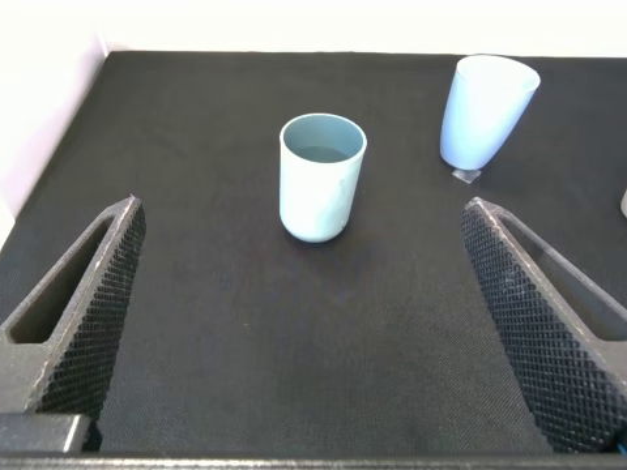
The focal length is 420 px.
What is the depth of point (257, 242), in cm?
40.6
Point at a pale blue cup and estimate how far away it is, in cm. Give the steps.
Position in the image: (497, 82)
Edge pixels: (472, 169), (502, 57)
Apparent span = √((502 - 472)² + (169 - 57)²) = 116 px
Actual span ≈ 11.7 cm
Depth = focal length · actual span / apparent span = 420 · 11.7 / 116 = 42.4 cm
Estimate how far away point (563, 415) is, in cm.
8.0
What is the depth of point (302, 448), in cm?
27.9
